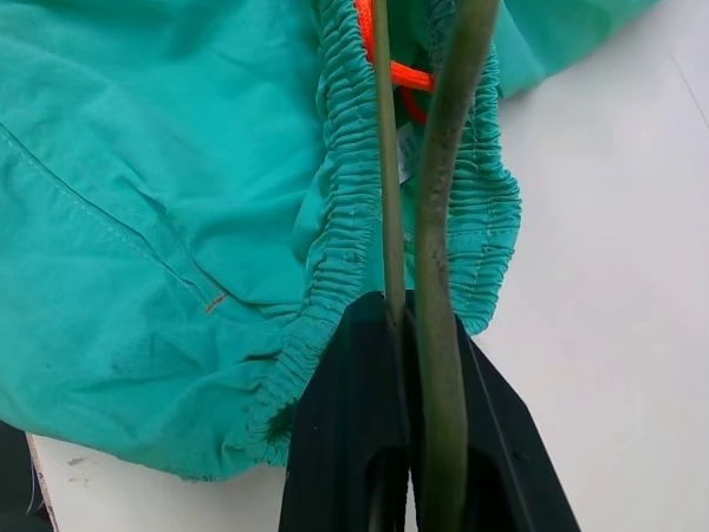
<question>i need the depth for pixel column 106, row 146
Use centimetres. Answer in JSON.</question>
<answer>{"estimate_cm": 13.1}</answer>
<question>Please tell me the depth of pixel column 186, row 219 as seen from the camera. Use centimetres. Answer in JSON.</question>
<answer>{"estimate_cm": 12.9}</answer>
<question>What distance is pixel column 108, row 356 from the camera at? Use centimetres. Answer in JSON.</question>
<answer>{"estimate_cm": 10.9}</answer>
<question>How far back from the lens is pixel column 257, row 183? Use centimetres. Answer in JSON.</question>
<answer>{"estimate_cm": 14.2}</answer>
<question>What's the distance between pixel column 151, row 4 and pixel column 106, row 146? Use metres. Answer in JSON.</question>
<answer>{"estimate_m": 0.049}</answer>
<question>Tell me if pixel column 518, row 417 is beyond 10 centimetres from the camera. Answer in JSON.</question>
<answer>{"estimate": false}</answer>
